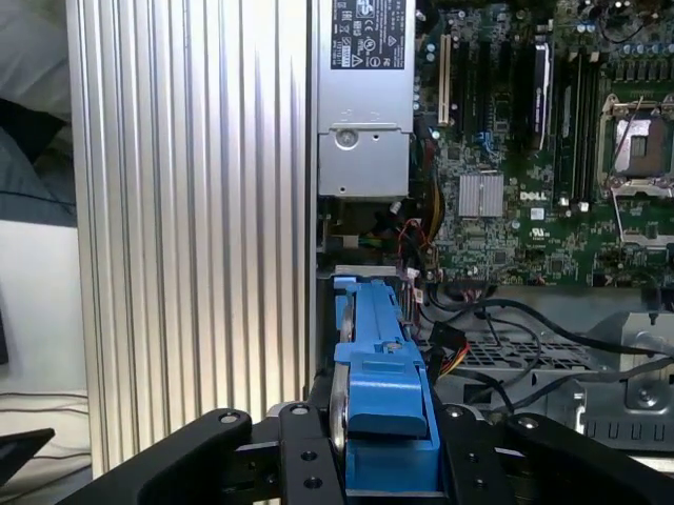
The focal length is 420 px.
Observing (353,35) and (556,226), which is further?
(556,226)

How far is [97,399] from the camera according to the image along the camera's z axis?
20.16 inches

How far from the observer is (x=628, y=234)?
43.3cm

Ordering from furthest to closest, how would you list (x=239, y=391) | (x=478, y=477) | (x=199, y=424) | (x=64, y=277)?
(x=64, y=277), (x=239, y=391), (x=199, y=424), (x=478, y=477)

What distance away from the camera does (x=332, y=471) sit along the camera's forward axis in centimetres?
8.1

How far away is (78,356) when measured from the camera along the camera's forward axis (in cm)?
61.4

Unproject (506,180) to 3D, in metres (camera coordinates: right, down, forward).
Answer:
(0.178, -0.082, 0.437)

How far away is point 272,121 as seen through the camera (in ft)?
1.542

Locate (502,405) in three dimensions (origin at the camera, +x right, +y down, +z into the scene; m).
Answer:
(0.150, 0.133, 0.373)

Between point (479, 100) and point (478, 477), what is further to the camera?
point (479, 100)

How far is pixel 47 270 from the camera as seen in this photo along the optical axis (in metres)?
0.613

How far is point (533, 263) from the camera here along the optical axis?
44.4cm

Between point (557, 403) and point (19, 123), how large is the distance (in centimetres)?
100.1

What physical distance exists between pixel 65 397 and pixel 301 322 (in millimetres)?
422

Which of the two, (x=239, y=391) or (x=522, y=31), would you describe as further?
(x=239, y=391)

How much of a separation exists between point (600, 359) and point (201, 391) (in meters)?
0.430

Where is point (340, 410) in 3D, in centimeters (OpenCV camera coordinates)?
(0.1, 3.9, 10.6)

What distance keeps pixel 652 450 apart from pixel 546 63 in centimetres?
35.5

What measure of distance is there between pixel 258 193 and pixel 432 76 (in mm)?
226

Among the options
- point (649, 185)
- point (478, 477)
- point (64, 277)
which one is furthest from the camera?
point (64, 277)

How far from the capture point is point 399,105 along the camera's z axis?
29.3 cm

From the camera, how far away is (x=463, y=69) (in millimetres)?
427

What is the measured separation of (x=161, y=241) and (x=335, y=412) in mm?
441
